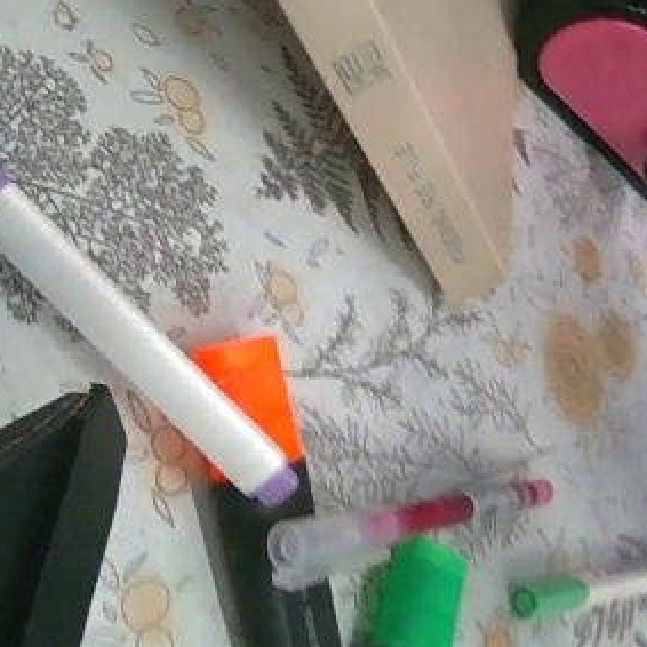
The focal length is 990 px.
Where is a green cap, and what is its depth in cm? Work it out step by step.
Pixel: (417, 618)
Edge pixels: (380, 592), (460, 610)
Apparent size = √((460 − 380)² + (610 − 592)²) = 82 px
Real size ≈ 2.3 cm
Depth = focal length × real size / apparent size = 990 × 2.3 / 82 = 27.8 cm
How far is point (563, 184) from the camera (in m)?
0.425
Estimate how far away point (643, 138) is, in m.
0.436
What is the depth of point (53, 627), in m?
0.122
